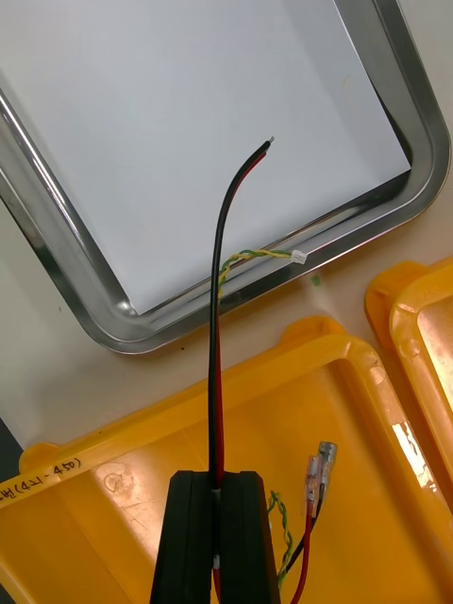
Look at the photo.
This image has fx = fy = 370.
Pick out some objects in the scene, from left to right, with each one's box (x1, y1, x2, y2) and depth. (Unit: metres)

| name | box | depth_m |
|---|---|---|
| silver metal tray | [0, 0, 450, 354] | 0.205 |
| yellow plastic bin | [0, 318, 453, 604] | 0.330 |
| white paper sheet | [0, 0, 410, 313] | 0.246 |
| yellow plastic bin | [365, 259, 453, 512] | 0.199 |

